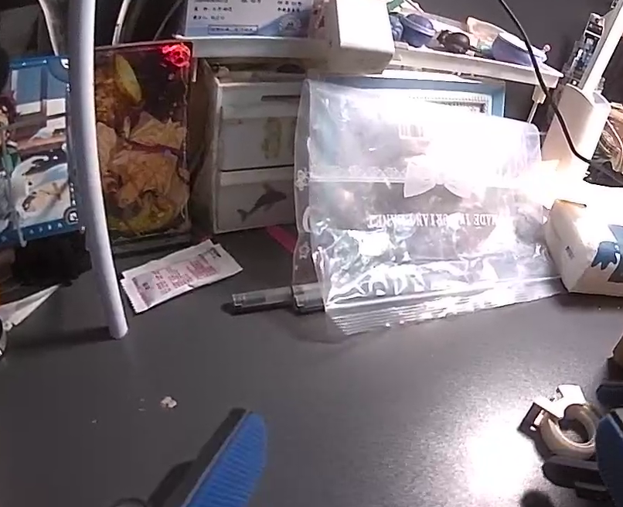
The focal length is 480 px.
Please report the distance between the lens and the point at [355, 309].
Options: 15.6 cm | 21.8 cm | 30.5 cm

30.5 cm

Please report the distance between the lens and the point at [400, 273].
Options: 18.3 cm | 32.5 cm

32.5 cm

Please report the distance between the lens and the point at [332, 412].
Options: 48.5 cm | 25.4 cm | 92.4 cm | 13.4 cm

25.4 cm

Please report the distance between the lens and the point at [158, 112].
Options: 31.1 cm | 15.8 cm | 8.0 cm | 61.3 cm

31.1 cm

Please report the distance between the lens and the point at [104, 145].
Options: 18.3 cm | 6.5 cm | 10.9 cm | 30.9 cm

30.9 cm

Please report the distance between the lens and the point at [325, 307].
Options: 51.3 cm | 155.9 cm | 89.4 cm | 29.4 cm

29.4 cm

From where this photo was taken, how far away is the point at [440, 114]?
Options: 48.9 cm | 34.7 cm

34.7 cm

